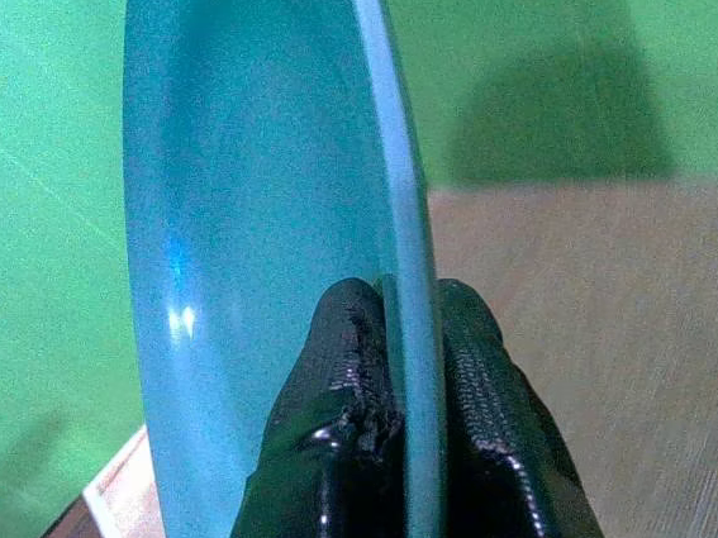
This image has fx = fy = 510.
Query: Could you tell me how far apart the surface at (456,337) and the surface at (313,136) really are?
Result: 0.060 meters
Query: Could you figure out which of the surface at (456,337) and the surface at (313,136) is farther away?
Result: the surface at (313,136)
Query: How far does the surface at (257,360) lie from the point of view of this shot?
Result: 0.173 meters
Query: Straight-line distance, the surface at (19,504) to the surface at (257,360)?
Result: 0.366 meters
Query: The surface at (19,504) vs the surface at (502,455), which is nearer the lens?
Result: the surface at (502,455)
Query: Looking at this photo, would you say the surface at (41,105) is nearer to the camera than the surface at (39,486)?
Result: yes
